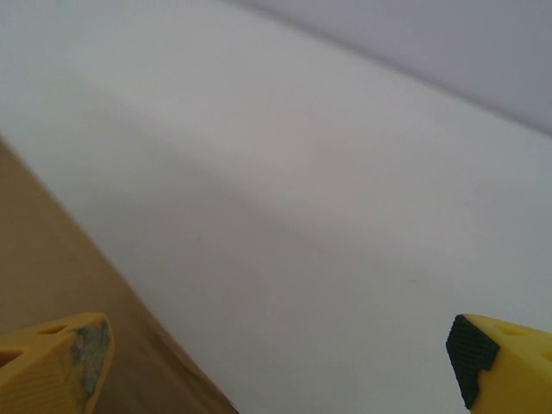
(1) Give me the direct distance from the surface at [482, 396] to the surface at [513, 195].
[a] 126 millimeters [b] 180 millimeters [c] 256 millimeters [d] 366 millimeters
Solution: [d] 366 millimeters
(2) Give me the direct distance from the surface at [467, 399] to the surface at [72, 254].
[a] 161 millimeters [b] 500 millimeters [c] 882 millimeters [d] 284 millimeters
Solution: [d] 284 millimeters
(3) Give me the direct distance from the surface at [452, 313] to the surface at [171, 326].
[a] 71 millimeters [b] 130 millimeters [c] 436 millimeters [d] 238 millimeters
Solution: [d] 238 millimeters
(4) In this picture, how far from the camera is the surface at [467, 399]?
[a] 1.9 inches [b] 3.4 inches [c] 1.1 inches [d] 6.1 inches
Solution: [b] 3.4 inches
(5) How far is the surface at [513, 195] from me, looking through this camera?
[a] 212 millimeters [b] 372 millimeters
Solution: [b] 372 millimeters
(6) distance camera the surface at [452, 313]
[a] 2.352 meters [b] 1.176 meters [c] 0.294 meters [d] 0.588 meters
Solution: [c] 0.294 meters
